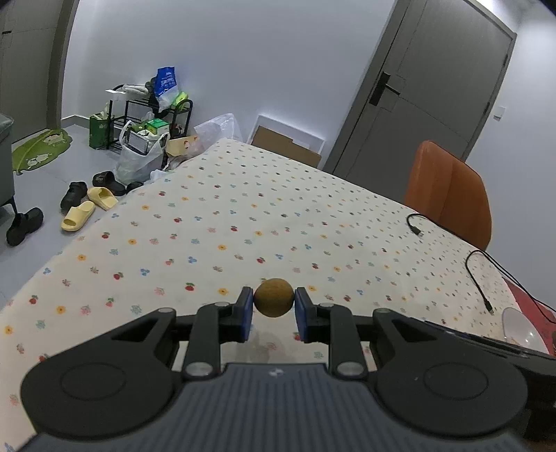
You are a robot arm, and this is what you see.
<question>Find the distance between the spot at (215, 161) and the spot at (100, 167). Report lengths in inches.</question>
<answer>Approximately 64.3 inches.</answer>
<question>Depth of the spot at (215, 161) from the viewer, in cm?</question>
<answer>Roughly 36.4 centimetres from the viewpoint.</answer>
